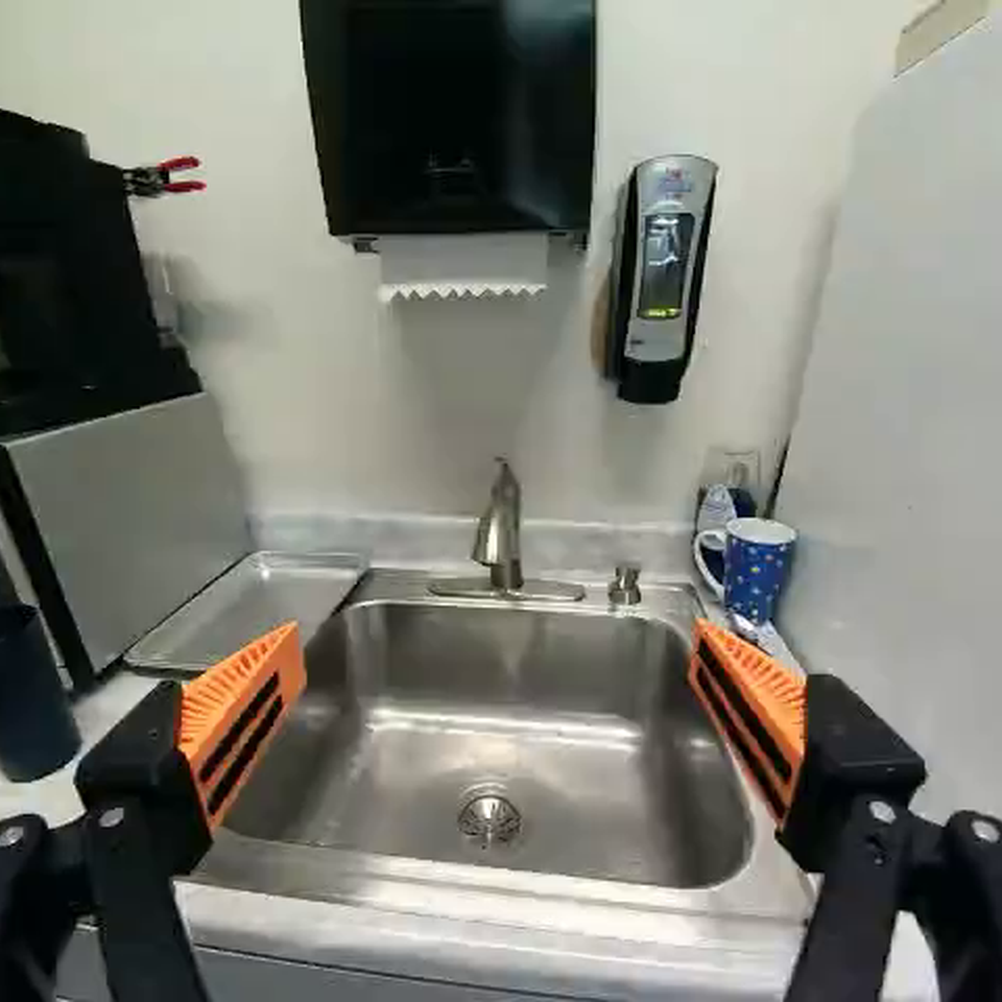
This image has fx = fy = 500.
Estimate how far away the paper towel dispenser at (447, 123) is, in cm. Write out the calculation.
Real span ≈ 28.9 cm
Opposite edges: (314, 123), (595, 123)
Span in the image = 595 - 314 = 281 px
Distance from the camera = focal length × real span / span in the image = 500 × 28.9 / 281 = 51.4 cm
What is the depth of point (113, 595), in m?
0.63
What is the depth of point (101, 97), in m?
0.71
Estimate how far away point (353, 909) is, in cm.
39.6
